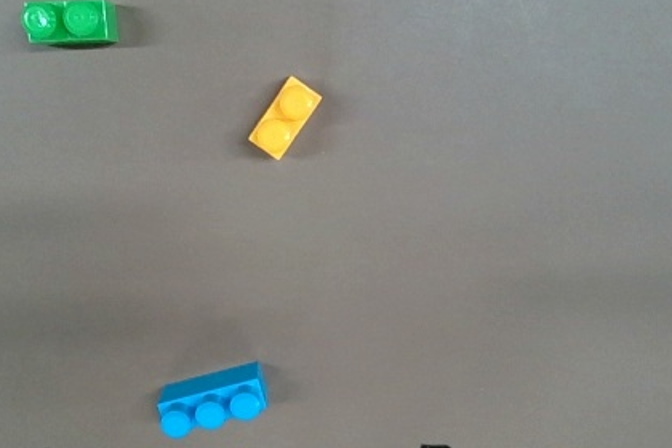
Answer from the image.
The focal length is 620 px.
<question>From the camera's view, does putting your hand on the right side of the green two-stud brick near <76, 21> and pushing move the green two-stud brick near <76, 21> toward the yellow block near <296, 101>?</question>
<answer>no</answer>
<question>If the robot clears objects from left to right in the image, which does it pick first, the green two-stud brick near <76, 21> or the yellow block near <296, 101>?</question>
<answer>the green two-stud brick</answer>
